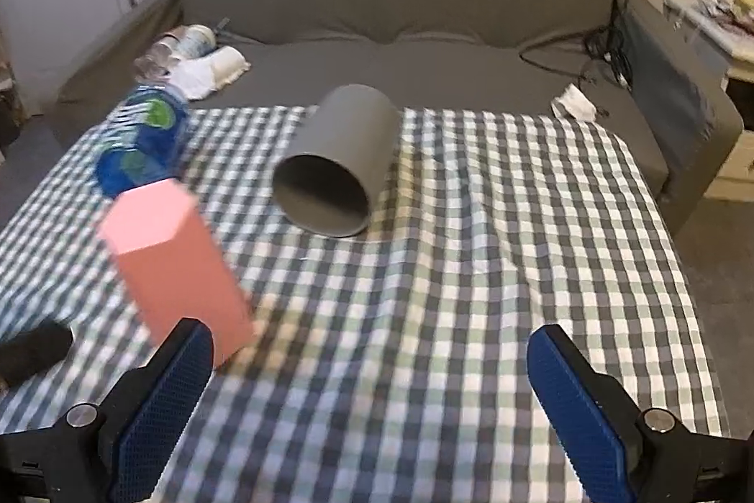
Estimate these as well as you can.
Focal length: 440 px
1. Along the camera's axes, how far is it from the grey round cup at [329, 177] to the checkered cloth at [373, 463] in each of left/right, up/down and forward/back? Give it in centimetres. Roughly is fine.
3 to the right, then 15 down, then 15 back
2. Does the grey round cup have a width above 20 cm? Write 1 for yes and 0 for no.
0
